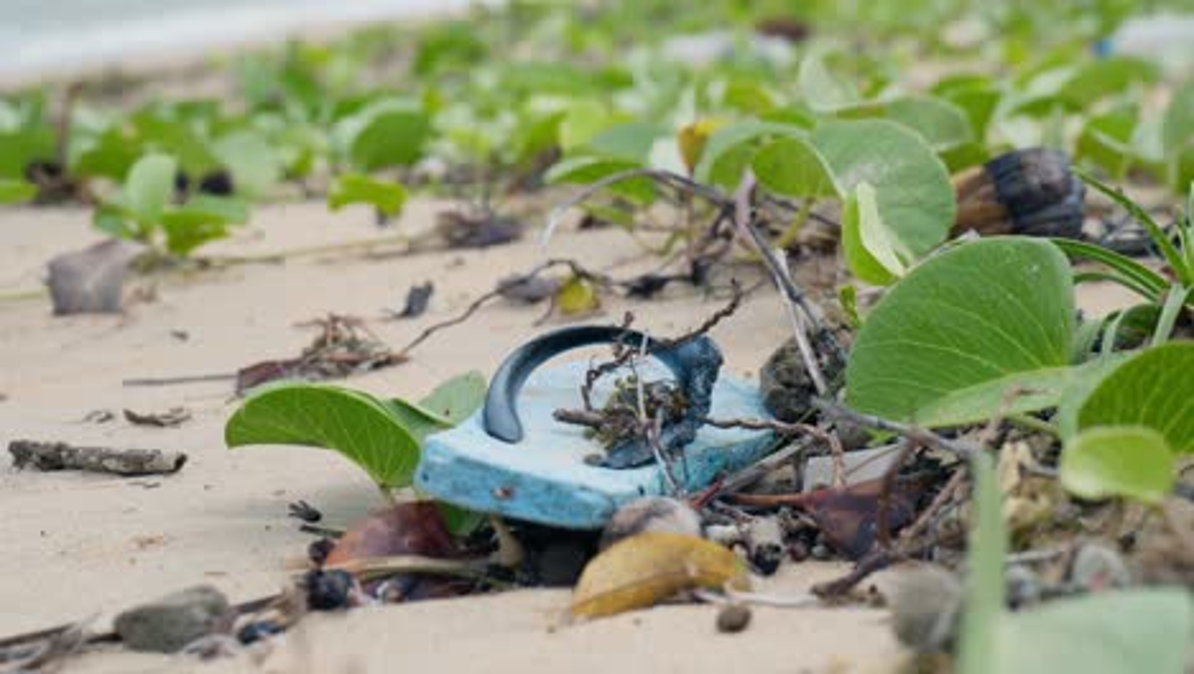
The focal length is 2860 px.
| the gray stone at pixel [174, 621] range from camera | 96.8 cm |
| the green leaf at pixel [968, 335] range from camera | 102.7 cm |
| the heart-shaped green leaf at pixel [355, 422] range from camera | 105.3 cm |
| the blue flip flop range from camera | 103.5 cm |
